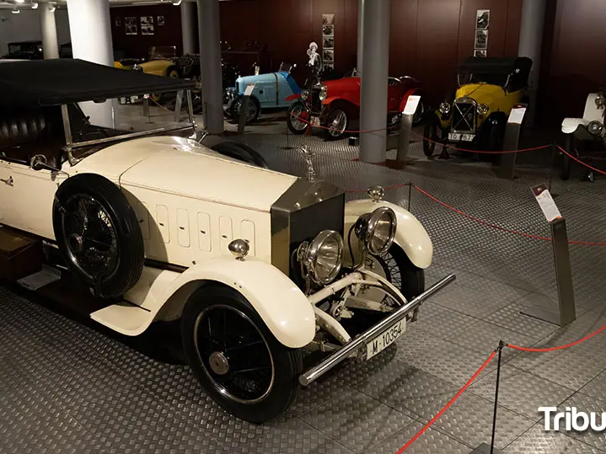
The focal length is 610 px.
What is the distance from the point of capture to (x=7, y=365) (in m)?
3.79

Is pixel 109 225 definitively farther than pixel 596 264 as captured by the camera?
No

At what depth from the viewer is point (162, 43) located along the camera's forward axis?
21.1m

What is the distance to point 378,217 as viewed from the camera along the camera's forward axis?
355 centimetres

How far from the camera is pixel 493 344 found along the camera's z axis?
4054mm

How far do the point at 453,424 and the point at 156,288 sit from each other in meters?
1.90

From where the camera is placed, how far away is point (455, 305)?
4.63 meters

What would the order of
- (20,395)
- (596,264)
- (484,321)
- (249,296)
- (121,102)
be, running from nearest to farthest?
(249,296), (20,395), (484,321), (596,264), (121,102)

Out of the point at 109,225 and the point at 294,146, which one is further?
the point at 294,146

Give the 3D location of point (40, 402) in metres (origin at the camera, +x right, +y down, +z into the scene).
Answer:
(-1.49, 1.00, 3.41)

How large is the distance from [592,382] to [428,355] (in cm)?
93

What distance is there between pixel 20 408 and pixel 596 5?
12.0 meters

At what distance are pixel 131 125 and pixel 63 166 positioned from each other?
357 inches

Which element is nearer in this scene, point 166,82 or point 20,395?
point 20,395

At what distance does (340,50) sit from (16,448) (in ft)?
47.1

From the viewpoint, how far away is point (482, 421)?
326cm

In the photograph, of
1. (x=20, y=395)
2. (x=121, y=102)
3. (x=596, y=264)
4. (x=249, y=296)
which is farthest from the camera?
(x=121, y=102)

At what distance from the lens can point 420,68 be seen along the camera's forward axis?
47.1ft

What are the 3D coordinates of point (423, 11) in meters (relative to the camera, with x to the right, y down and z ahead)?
(2.71, -4.87, 13.93)

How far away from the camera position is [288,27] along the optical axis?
16.9 metres

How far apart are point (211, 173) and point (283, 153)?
21.2ft

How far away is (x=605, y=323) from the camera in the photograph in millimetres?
4355

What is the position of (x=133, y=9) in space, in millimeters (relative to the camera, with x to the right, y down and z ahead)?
(-6110, -7842, 21748)
